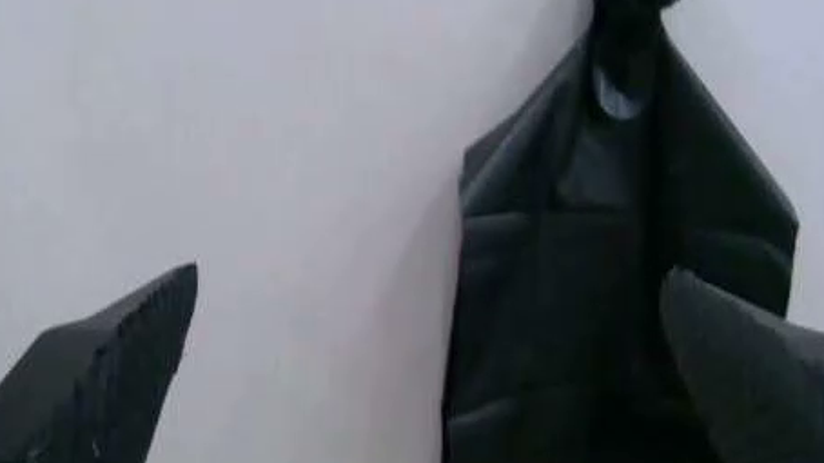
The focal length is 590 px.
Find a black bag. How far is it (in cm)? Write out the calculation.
Location: (619, 178)
Opposite edges: (463, 237), (790, 262)
Span in the image = sqrt((790 - 463)^2 + (262 - 237)^2) = 328 px
Physical span: about 27.1 cm
Distance = focal length * physical span / span in the image = 590 * 27.1 / 328 = 48.7 cm
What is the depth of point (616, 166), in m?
0.499
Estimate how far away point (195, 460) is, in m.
0.526
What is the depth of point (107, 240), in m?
0.492
